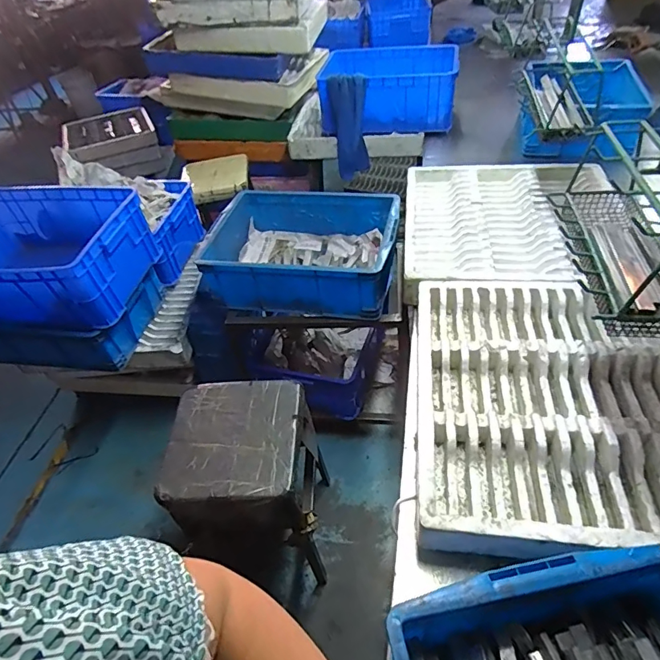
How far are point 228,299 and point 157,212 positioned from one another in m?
0.50

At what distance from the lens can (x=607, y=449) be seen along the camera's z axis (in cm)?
68.4

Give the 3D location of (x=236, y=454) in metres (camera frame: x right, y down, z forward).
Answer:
(-0.191, 0.254, 0.911)

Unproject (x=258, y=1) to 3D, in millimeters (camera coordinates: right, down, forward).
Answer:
(-257, -1180, 1605)

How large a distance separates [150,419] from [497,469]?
3.980 ft

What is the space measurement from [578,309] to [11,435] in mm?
1855

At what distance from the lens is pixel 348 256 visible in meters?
1.30

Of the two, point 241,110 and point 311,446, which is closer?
point 311,446

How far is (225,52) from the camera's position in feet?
5.64

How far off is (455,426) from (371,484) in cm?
73.6

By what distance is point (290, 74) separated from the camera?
6.019 ft

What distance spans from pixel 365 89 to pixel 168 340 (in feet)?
3.62

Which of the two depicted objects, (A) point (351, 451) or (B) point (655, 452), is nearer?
(B) point (655, 452)

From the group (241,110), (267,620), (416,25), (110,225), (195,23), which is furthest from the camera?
(416,25)

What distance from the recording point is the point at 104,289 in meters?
1.08

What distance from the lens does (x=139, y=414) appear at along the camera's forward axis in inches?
61.50

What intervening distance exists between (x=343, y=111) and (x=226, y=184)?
20.36 inches

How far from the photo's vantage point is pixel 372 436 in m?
1.50

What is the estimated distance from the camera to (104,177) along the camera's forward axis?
139.2cm

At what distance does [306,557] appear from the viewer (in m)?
1.25

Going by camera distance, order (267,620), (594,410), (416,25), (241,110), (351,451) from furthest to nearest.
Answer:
(416,25) → (241,110) → (351,451) → (594,410) → (267,620)

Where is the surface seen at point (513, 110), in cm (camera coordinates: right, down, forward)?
(72.0, -86.1, 175.3)

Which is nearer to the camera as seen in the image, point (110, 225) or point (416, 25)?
point (110, 225)
